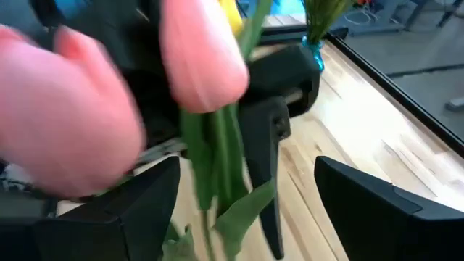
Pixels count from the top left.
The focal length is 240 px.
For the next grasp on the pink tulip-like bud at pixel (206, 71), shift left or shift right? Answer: left
